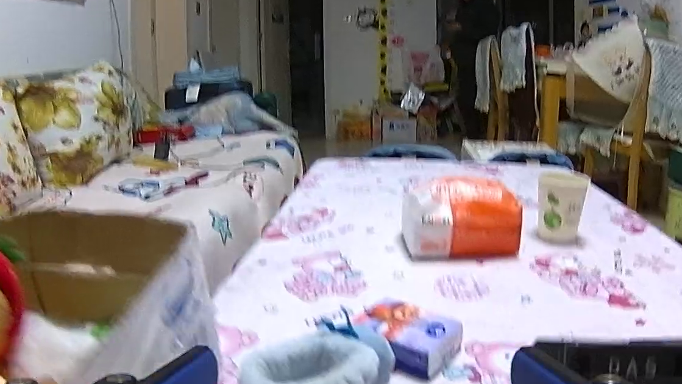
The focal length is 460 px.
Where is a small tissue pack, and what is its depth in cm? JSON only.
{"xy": [417, 334], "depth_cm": 26.8}
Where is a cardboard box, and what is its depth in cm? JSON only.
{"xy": [106, 260], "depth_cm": 22.6}
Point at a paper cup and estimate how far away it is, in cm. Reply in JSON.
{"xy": [563, 206], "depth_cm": 43.5}
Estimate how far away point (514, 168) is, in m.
0.824
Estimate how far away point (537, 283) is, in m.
0.368
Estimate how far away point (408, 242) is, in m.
0.429
